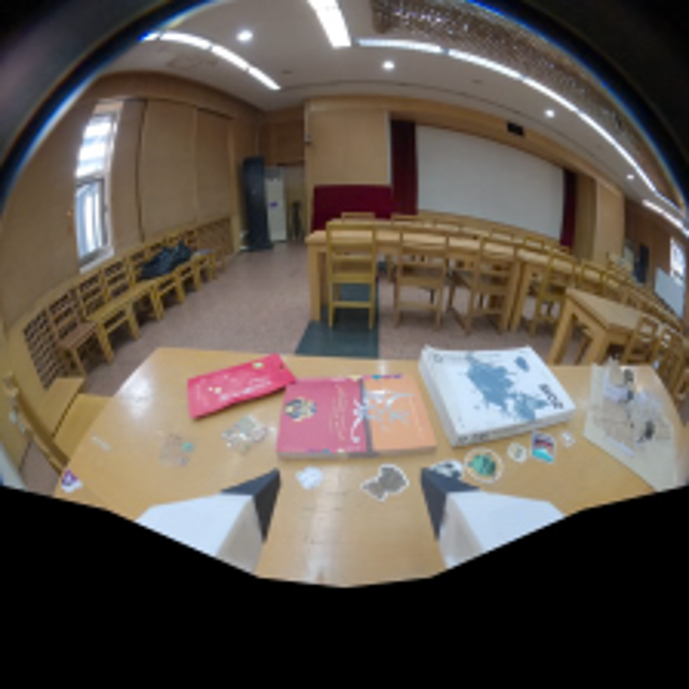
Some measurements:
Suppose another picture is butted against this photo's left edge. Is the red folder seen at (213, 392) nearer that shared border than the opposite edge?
yes

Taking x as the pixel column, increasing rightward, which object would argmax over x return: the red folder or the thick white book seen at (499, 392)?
the thick white book

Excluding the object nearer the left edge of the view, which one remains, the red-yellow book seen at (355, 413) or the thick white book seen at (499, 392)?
the thick white book

